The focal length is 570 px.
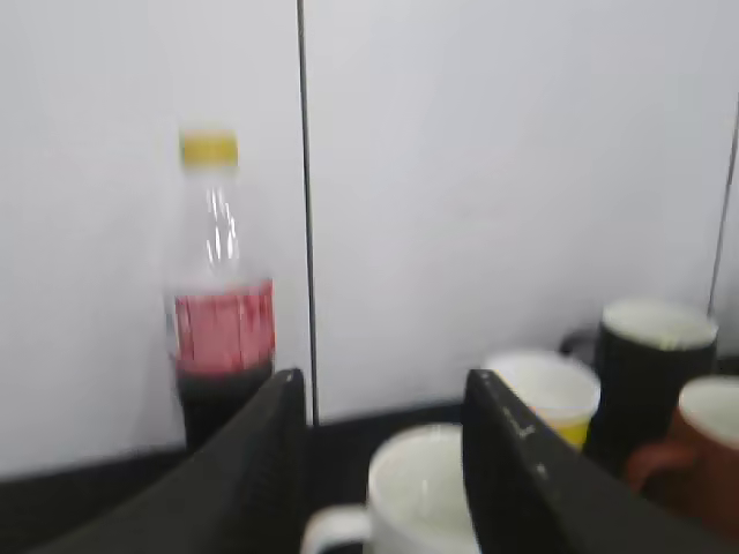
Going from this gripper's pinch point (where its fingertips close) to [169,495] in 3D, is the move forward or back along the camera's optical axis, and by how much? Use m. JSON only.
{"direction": "back", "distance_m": 0.047}

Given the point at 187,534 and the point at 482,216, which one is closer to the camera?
the point at 187,534

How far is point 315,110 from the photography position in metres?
0.402

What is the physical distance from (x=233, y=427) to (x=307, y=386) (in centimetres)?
37.7

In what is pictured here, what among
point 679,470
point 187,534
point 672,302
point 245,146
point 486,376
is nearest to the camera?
point 187,534

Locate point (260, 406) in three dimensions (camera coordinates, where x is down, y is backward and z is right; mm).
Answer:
(26, -98, -19)

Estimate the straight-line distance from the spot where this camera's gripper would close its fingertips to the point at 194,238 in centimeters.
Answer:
22.4

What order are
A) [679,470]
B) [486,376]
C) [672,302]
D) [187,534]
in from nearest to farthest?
[187,534], [486,376], [679,470], [672,302]

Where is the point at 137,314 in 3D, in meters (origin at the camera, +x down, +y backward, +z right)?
(0.040, -0.403, -0.163)

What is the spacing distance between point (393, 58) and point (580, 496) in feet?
1.246

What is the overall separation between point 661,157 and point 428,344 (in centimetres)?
26.7

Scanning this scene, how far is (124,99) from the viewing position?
1.193 ft

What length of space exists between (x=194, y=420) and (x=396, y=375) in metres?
0.199

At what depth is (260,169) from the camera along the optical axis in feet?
1.318

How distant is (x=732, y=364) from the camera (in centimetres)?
56.7

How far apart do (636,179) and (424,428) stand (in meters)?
0.288

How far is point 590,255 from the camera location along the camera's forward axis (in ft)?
1.692

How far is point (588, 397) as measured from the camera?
13.96 inches

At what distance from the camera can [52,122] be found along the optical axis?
355mm

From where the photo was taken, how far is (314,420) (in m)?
0.466

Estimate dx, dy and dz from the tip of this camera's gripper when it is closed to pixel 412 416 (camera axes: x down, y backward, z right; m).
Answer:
(0.096, -0.354, 0.033)

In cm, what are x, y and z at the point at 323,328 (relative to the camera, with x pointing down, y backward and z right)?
(5.6, -45.0, -3.6)

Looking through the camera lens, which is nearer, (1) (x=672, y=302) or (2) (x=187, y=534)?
(2) (x=187, y=534)

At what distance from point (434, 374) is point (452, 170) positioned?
17.7 centimetres

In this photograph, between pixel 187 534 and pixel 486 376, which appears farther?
pixel 486 376

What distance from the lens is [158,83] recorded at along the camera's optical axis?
36.7 centimetres

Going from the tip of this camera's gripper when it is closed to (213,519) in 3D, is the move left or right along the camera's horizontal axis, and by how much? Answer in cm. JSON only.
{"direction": "left", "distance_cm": 2.1}
